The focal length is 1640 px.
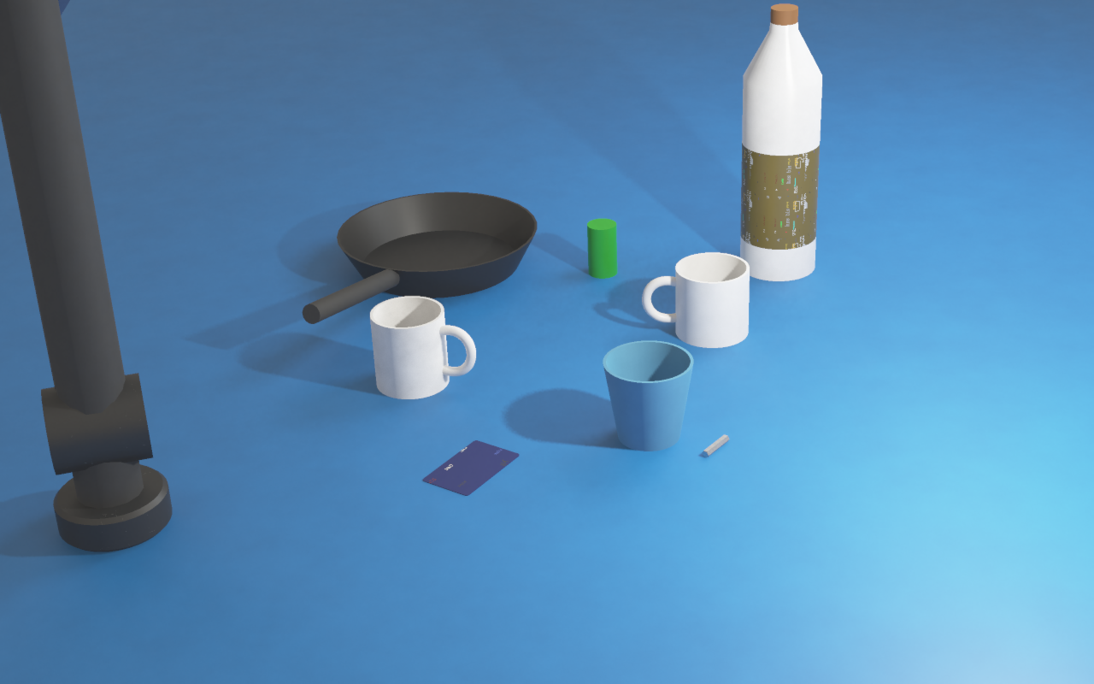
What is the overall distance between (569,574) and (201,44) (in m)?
1.73

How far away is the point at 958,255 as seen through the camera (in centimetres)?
194.7

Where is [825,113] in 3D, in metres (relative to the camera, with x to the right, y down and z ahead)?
(0.409, -0.336, 2.407)

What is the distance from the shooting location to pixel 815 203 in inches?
74.17

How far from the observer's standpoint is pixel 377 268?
187.4cm

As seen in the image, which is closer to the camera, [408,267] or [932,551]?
[932,551]

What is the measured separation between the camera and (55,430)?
4.611 feet

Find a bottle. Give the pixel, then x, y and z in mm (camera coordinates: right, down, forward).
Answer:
[780, 153], at (261, -210, 1830)

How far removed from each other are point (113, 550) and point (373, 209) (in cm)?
69.8

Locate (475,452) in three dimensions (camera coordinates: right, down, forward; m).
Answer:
(-0.069, 0.107, 1.583)

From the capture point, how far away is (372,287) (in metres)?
1.81

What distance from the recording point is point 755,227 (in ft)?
6.18

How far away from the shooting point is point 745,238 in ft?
6.25

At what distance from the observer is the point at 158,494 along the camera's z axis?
4.833 ft

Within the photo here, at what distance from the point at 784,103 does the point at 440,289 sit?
0.44 m

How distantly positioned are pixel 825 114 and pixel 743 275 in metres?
0.74

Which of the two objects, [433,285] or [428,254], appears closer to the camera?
[433,285]

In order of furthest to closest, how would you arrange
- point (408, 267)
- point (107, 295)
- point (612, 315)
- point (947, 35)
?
point (947, 35) → point (408, 267) → point (612, 315) → point (107, 295)
